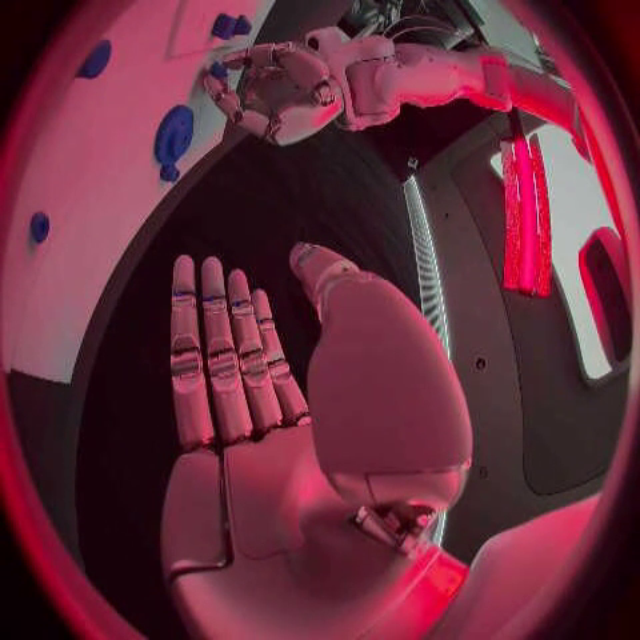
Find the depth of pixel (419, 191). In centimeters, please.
roughly 197.3 centimeters
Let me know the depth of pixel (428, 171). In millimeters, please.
roughly 1849 millimeters
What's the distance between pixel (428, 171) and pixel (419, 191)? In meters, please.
roughly 0.292 meters
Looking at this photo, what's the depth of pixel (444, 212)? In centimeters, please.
roughly 159.3 centimeters
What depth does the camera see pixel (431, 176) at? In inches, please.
roughly 70.9 inches
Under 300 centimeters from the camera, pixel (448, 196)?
yes
